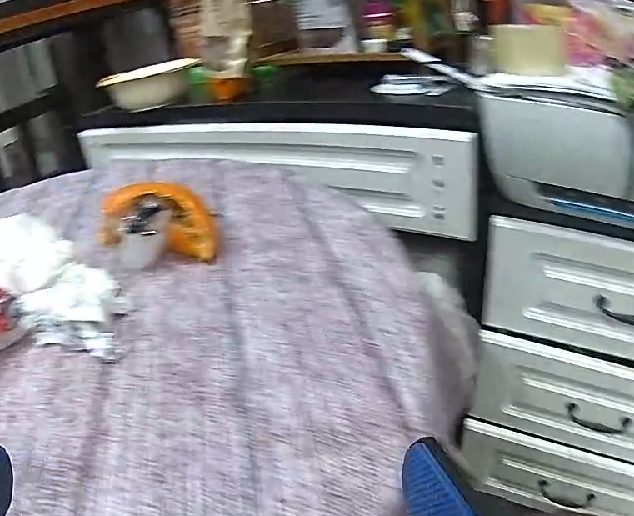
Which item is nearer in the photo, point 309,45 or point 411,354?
point 411,354

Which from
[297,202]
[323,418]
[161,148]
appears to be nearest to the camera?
[323,418]

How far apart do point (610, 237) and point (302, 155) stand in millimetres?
445

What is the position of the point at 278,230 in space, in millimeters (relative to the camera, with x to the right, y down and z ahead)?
(-32, -23, 436)

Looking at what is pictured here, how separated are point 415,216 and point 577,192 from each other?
0.232 meters

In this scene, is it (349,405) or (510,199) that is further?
(510,199)

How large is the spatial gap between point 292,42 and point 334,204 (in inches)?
24.79

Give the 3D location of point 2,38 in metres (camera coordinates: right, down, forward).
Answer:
(-0.615, -0.476, 0.842)

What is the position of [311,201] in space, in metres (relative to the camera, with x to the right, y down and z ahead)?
(-0.005, -0.053, 0.482)

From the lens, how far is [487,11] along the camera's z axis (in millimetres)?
817

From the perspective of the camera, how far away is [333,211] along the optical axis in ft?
1.502

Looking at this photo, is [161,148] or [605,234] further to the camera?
[161,148]

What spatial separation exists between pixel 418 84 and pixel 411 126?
0.326ft

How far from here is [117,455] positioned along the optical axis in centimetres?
22.9

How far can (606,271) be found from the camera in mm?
596

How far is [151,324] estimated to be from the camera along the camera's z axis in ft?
1.088

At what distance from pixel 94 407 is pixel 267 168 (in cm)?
38.0

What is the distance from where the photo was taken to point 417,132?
64.4 cm

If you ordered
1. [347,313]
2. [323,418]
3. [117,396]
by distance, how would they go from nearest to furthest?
[323,418]
[117,396]
[347,313]

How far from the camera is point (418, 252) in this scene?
29.70 inches

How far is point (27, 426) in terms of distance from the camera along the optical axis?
249 millimetres

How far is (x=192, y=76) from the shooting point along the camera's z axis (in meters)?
0.895

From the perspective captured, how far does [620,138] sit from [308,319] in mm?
413
